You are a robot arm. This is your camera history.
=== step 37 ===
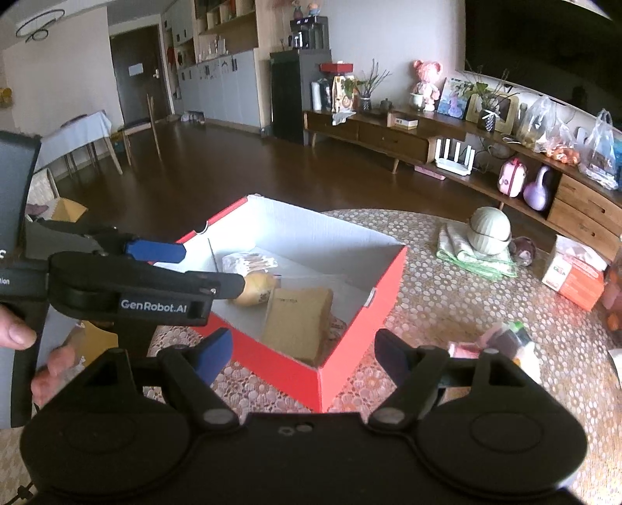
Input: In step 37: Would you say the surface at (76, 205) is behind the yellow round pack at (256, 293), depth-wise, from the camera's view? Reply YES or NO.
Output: YES
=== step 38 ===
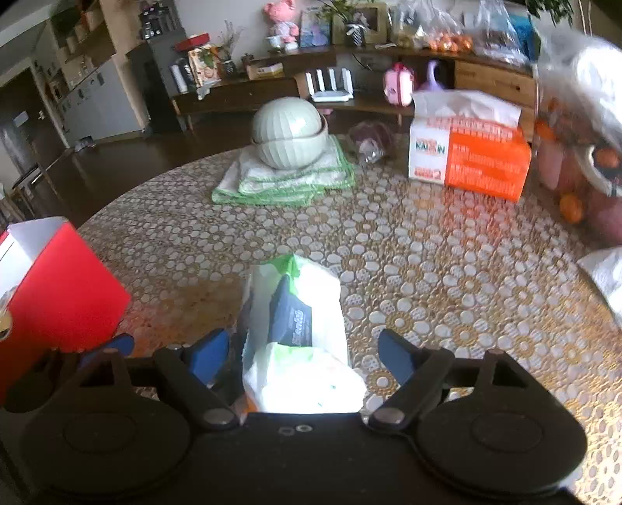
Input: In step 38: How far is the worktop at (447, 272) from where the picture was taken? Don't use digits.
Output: two hundred six millimetres
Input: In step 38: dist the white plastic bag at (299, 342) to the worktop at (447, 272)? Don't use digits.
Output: one hundred forty-five millimetres
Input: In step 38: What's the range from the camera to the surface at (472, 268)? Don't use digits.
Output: two hundred three millimetres
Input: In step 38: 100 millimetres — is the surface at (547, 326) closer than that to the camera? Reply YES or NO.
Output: NO
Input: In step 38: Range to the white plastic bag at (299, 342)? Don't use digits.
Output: one hundred nineteen millimetres
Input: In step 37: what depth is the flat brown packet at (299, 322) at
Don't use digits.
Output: three hundred thirty-three millimetres
